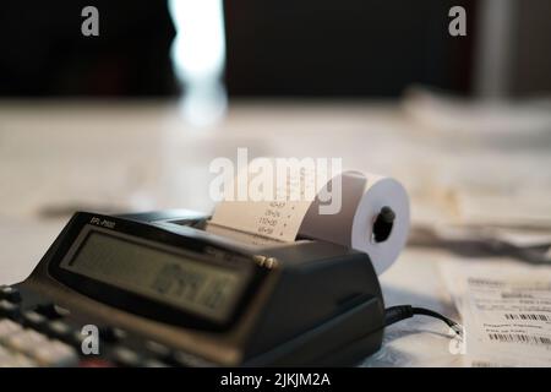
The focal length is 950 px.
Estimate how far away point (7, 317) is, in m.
0.45
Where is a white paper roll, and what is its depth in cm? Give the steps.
Location: (331, 226)
Edges: (213, 216), (407, 218)
Span in pixels = √((407 - 213)² + (218 - 216)²) = 194 px
Real span ≈ 10.3 cm
Distance from the camera = focal length · real span / span in pixels = 950 · 10.3 / 194 = 50.4 cm
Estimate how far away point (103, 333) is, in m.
0.43
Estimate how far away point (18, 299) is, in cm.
46.7
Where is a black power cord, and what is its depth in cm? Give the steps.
Location: (413, 311)
Edges: (385, 310), (461, 325)
Span in pixels = √((461 - 385)² + (325 - 310)²) = 77 px
Real span ≈ 4.1 cm
Distance from the camera = focal length · real span / span in pixels = 950 · 4.1 / 77 = 50.6 cm
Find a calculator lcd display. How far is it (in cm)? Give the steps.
Location: (159, 275)
Edges: (76, 252), (238, 297)
Span in pixels = √((238 - 76)² + (297 - 252)²) = 168 px
Real span ≈ 7.8 cm
Distance from the camera = focal length · real span / span in pixels = 950 · 7.8 / 168 = 44.1 cm
